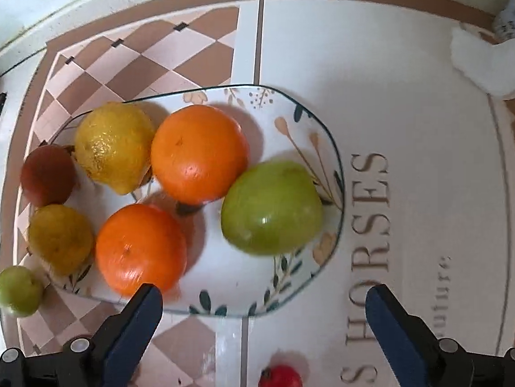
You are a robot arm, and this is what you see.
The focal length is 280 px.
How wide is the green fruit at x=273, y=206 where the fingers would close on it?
approximately 56 mm
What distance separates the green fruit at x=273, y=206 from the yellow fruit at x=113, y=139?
approximately 115 mm
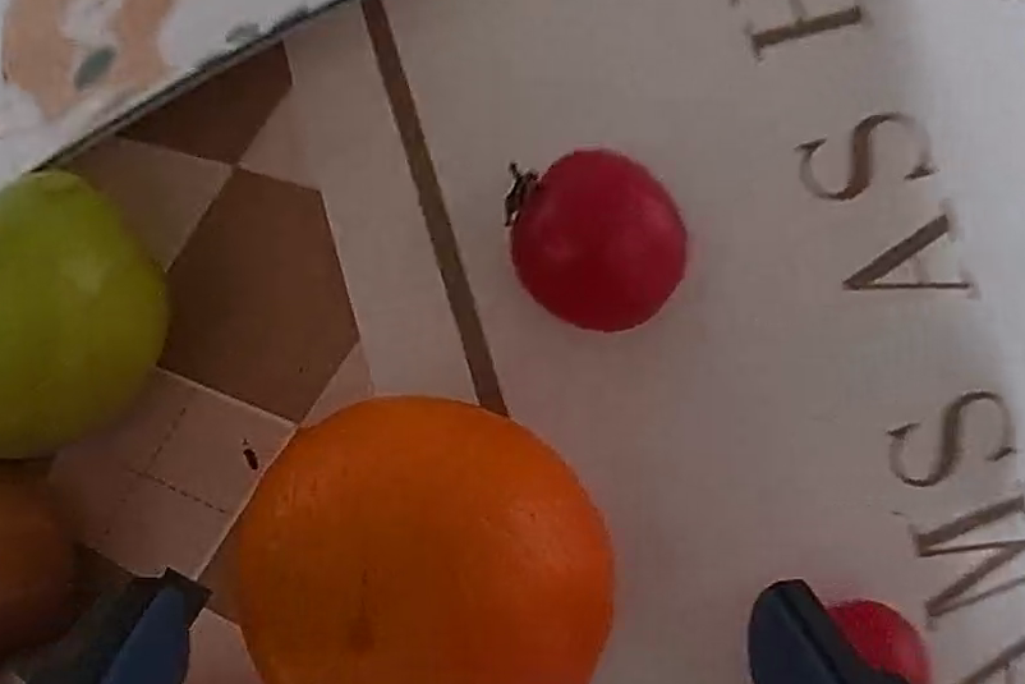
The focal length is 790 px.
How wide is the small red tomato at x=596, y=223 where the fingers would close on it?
approximately 30 mm
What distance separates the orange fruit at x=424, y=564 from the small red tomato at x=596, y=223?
approximately 63 mm
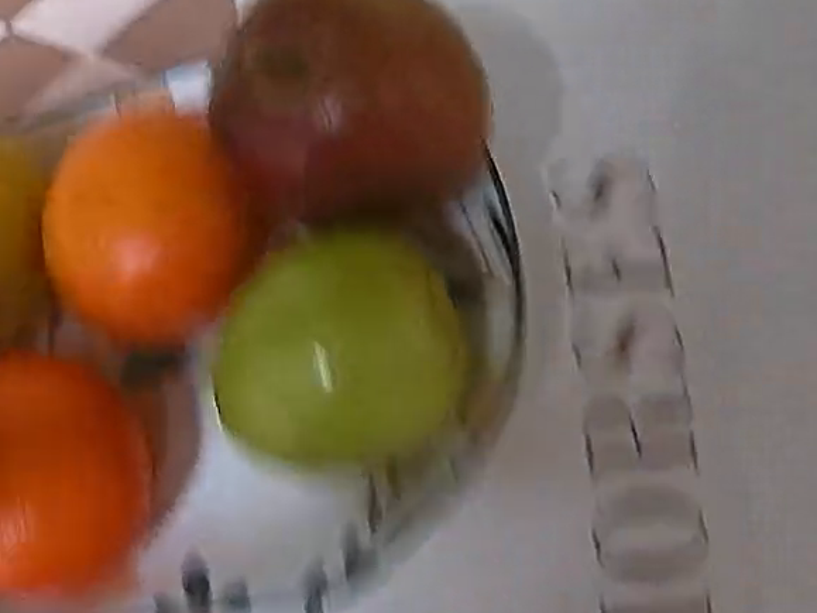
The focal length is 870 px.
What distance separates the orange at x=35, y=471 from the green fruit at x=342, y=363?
approximately 80 mm
